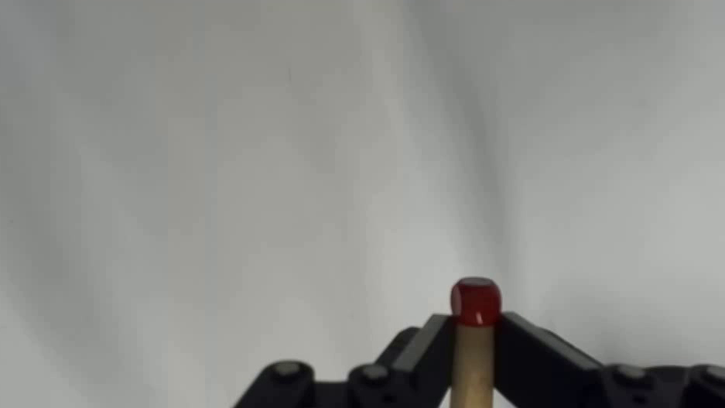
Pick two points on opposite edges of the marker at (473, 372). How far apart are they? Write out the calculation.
Real size: about 1.2 cm
Edge pixels: (453, 372), (494, 372)
Apparent size = 494 - 453 = 41 px
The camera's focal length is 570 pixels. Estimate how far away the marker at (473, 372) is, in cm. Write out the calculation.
Distance from the camera = focal length * real size / apparent size = 570 * 1.2 / 41 = 16.7 cm
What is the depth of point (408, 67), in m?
0.24
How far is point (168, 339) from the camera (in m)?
0.33
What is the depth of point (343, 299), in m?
0.30
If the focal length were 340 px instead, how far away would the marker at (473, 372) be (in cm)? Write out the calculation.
Distance from the camera = focal length * real size / apparent size = 340 * 1.2 / 41 = 10.0 cm
